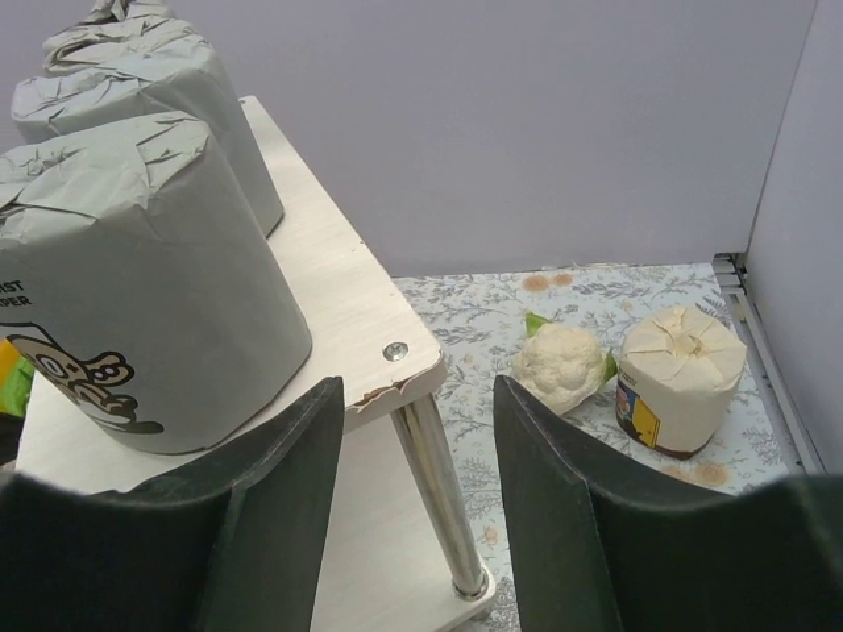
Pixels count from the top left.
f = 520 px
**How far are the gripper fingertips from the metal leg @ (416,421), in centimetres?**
11.4

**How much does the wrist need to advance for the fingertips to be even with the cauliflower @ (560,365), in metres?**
0.246

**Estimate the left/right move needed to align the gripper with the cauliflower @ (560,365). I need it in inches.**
right 5.9

